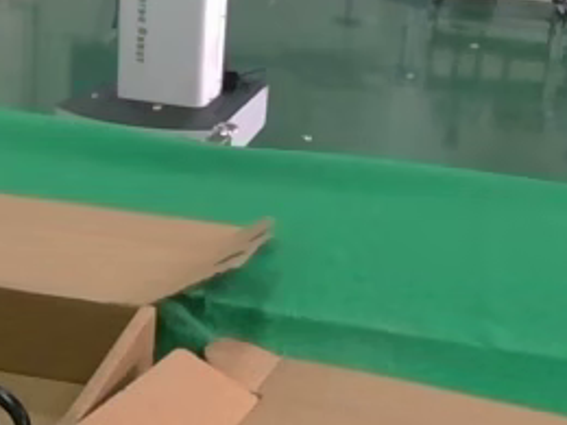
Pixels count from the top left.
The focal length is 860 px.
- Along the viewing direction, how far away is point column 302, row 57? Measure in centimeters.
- 433.1 cm.
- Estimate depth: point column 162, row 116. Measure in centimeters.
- 251.9 cm.
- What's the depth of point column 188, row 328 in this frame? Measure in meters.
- 0.507 m.
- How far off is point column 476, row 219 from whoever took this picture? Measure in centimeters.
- 71.4 cm.
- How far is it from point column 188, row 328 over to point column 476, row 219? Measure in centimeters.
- 30.4 cm.
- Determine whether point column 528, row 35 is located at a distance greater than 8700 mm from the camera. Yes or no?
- No.
